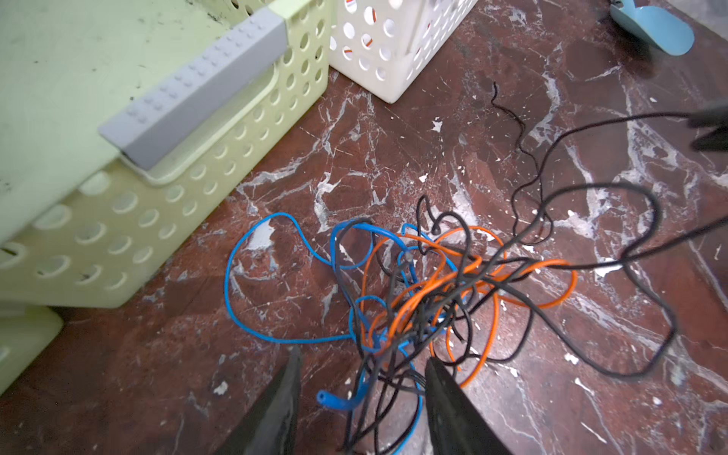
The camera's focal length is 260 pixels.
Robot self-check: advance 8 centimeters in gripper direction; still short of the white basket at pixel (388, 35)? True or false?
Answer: True.
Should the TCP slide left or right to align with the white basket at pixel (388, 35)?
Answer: Right.
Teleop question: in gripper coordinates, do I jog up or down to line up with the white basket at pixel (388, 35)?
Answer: Up.
